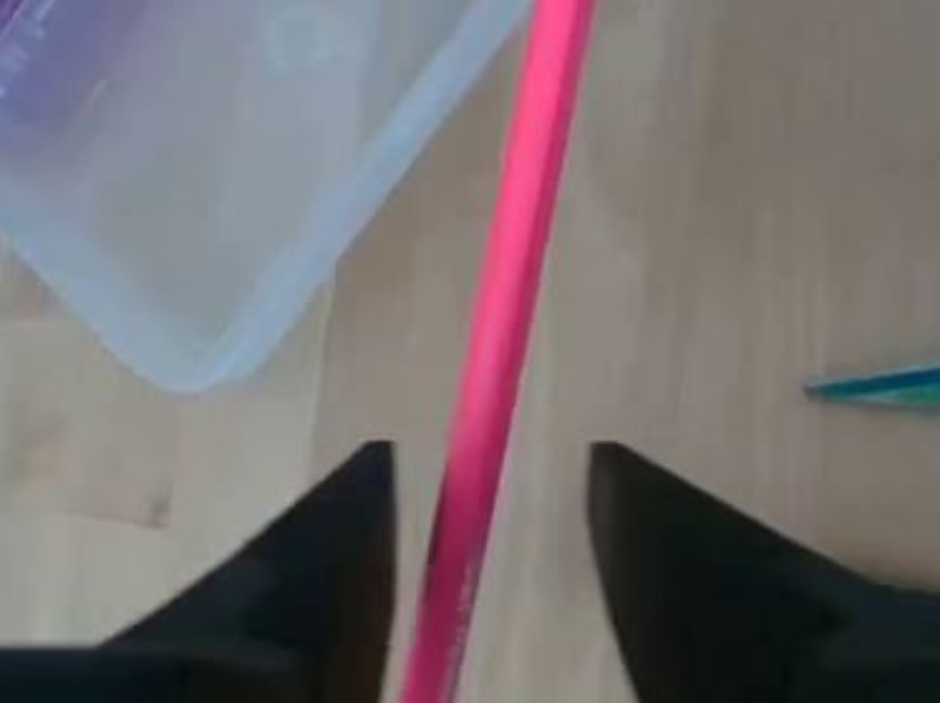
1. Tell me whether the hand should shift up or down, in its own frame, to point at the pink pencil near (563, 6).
up
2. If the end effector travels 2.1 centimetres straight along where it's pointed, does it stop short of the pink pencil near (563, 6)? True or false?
false
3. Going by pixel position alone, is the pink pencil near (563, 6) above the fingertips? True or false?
true
